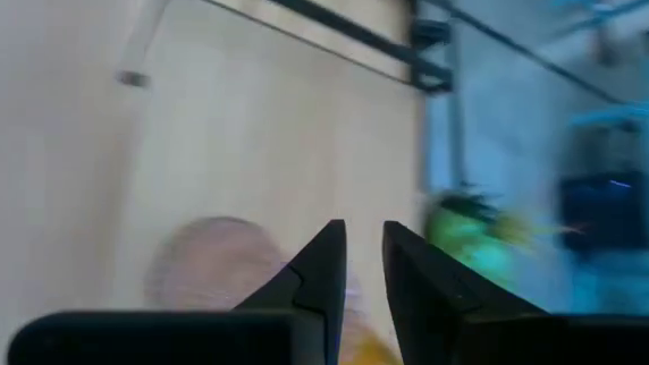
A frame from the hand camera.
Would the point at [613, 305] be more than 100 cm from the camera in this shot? yes
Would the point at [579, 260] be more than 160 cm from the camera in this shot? yes
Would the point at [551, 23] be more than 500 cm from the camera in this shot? no
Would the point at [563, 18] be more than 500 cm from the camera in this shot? no
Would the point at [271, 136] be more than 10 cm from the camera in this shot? yes
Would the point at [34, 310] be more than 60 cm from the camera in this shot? no
